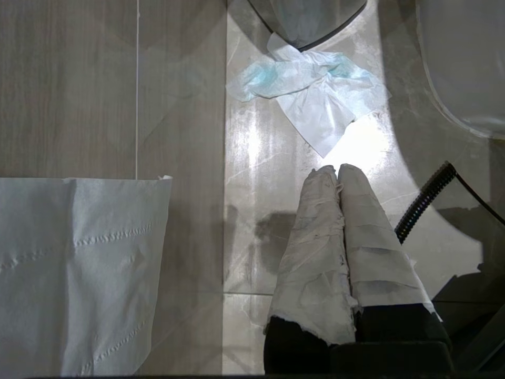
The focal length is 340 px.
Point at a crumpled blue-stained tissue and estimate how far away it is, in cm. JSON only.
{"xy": [313, 89], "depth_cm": 59.1}
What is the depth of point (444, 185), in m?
0.592
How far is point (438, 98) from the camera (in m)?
0.585
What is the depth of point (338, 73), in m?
0.587
